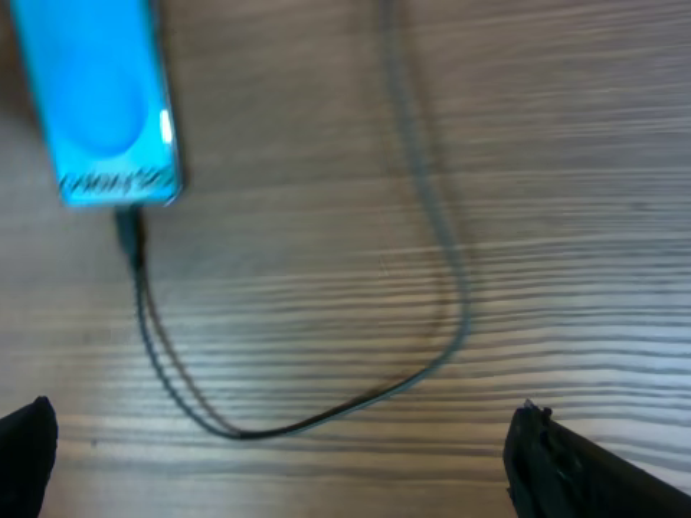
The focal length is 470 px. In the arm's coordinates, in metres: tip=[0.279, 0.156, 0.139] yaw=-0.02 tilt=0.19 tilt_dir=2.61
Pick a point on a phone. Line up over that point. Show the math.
Phone: pixel (89, 38)
Where the gripper would land: (332, 228)
Offset right in the picture ≈ -0.116 m
Offset up in the picture ≈ 0.089 m
Picture right, in the arm's axes = (cos(yaw), sin(yaw)) = (cos(-0.02), sin(-0.02)) = (1.000, -0.020)
Picture up, in the arm's axes = (-sin(yaw), cos(yaw)) = (0.020, 1.000)
Move = offset right * picture right + offset up * picture up = -0.116 * (1.000, -0.020) + 0.089 * (0.020, 1.000) = (-0.114, 0.091) m
Target = tip + move = (0.279, 0.156) + (-0.114, 0.091) = (0.165, 0.247) m
Length of the move = sqrt((-0.114)^2 + 0.091^2) = 0.146 m
Lined up to begin with (within 0.02 m)? 0.146 >= 0.02, so no
